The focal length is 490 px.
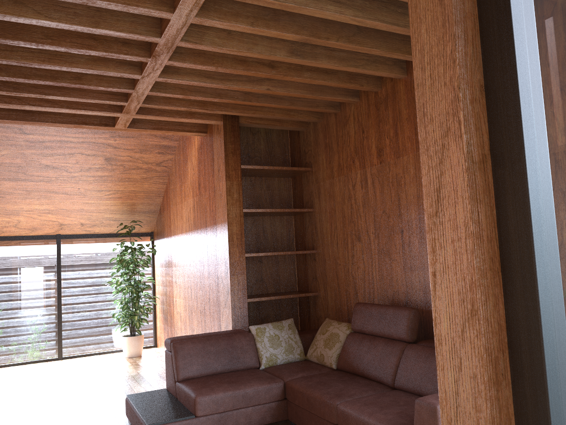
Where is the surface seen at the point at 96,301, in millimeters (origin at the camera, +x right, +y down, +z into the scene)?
(-2524, 1121, 6356)

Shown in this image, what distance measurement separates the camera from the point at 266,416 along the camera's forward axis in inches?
125

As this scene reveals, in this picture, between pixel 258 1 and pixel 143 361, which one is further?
pixel 143 361

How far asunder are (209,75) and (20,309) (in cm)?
436

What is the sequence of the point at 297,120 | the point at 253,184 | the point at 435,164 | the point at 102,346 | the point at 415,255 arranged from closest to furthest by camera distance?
the point at 435,164, the point at 415,255, the point at 297,120, the point at 253,184, the point at 102,346

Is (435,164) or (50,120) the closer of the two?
(435,164)

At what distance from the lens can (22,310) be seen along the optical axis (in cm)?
597

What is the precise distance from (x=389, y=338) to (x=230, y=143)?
2.08 m

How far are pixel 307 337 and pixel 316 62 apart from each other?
2181 mm

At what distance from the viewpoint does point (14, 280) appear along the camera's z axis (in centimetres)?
596

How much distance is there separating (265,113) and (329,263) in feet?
4.55

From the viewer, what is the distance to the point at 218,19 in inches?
95.8

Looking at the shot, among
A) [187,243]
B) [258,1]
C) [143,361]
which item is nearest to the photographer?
[258,1]

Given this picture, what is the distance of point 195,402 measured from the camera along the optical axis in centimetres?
299

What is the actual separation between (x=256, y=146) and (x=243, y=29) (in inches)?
87.9

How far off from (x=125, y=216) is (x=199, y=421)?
387cm

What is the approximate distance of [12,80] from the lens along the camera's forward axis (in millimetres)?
3032

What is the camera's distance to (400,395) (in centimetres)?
270

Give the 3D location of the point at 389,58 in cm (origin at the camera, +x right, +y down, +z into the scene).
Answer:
(66, -105, 328)

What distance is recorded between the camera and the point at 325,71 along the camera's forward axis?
3374 millimetres

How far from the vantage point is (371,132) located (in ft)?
12.1

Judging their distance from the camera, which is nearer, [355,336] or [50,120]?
[355,336]

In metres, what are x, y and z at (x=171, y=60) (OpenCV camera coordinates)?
(-0.70, -0.91, 2.88)
